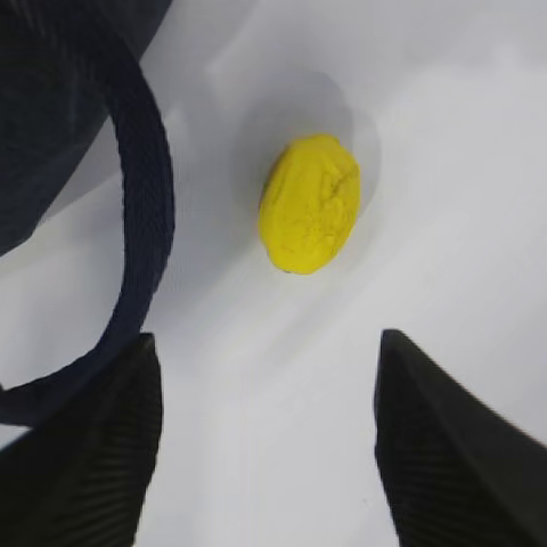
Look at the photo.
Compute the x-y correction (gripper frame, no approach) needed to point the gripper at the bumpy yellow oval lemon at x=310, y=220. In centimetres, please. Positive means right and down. [2.6, 2.7]
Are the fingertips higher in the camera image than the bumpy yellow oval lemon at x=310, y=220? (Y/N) N
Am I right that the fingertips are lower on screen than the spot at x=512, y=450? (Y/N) N
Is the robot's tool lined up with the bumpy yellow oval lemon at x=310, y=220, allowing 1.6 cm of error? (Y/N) N
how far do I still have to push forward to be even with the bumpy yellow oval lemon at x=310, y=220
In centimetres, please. 15.8
